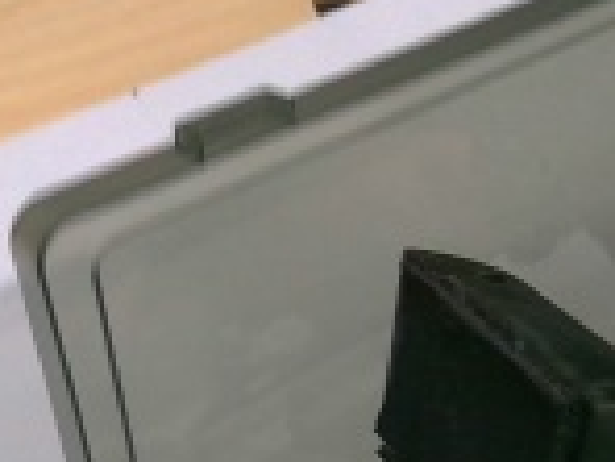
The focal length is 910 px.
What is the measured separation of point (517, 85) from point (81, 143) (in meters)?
0.18

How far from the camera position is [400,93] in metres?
0.19

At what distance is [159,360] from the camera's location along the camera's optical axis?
6.70 inches

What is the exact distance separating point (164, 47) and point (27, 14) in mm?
64

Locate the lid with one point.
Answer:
(388, 297)

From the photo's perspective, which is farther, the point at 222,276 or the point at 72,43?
the point at 72,43

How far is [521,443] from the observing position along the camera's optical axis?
0.09 meters

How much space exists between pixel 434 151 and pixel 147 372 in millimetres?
79

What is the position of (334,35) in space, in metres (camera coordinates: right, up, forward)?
(0.009, 0.084, 0.413)

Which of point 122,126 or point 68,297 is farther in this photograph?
point 122,126

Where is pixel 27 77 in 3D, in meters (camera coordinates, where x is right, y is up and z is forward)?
(-0.120, 0.067, 0.380)

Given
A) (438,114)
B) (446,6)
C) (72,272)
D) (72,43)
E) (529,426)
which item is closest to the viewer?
(529,426)

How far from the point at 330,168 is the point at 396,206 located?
0.083 ft

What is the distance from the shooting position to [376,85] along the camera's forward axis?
184 millimetres

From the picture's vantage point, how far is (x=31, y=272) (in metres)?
0.14

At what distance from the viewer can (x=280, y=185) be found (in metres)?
0.18

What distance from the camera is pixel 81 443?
16.2 cm

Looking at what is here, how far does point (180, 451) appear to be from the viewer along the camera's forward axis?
0.18m
